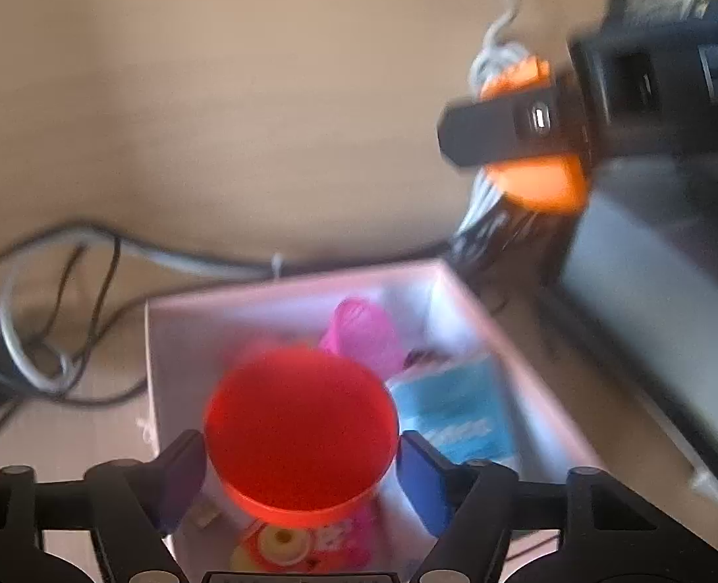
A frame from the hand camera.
hey which is further back, pixel <708, 212> or pixel <591, 9>
a) pixel <591, 9>
b) pixel <708, 212>
a
How far is pixel <499, 405> from where the picture was taken?
a) 23.6 centimetres
b) 45.5 centimetres
a
Can you tell how far pixel <147, 146> is from the camera?
a) 29.6 centimetres
b) 20.1 centimetres
a
I need the actual distance from pixel <708, 212> to pixel <408, 409>, not the on-screen one.
a) 24.1 centimetres
b) 13.7 centimetres
a
